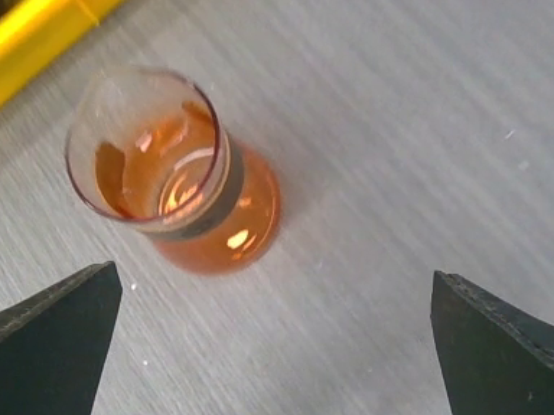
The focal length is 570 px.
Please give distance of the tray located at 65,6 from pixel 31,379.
33.5cm
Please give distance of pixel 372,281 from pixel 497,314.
24.1cm
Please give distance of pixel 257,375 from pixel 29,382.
25.8cm
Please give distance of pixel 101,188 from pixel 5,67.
18.4cm
